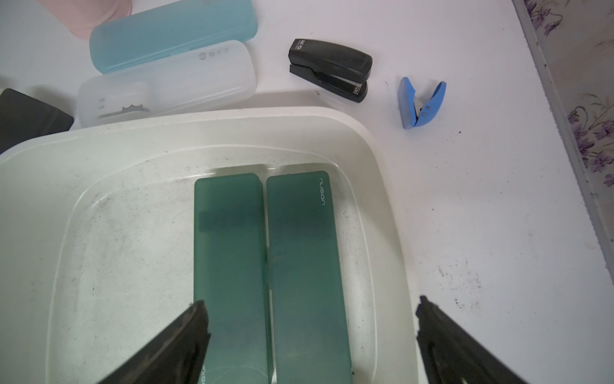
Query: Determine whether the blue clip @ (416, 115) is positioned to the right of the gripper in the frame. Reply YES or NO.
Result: YES
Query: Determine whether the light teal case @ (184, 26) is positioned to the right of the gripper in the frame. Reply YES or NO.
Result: NO
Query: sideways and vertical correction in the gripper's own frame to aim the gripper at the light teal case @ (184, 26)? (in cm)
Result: 17.4 to the left and 14.5 up
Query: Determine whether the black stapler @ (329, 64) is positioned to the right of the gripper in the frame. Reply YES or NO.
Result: YES
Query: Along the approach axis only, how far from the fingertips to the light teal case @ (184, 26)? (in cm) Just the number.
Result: 29.7
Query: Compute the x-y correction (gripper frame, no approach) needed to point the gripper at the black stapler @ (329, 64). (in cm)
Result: 2.3 to the right and 9.9 up
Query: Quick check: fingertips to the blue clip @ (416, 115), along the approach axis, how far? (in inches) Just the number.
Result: 8.1
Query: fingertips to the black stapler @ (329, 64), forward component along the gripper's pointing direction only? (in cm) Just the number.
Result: 22.5
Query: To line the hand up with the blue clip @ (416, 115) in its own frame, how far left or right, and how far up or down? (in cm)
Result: 12.8 to the right and 4.8 up
